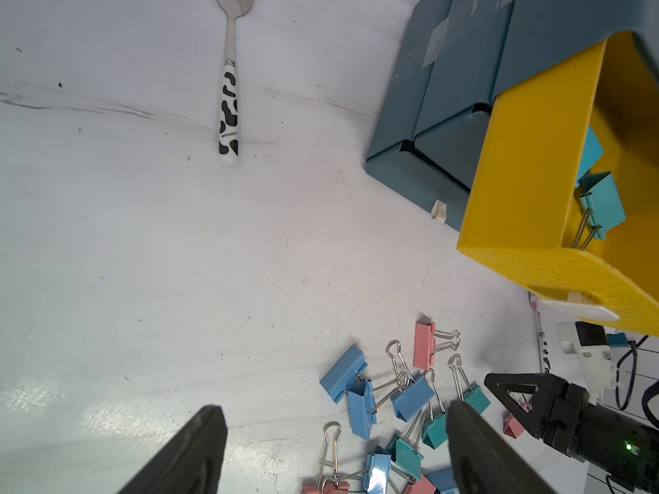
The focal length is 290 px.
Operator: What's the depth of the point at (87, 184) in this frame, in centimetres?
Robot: 21.5 cm.
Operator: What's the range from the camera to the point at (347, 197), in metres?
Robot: 0.323 m.
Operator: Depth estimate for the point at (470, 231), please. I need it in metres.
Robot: 0.179 m.
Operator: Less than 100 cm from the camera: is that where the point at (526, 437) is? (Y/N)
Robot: Y.
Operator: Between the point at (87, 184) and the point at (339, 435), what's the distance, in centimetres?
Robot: 31.2 cm.
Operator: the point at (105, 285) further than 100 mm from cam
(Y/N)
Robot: Y.
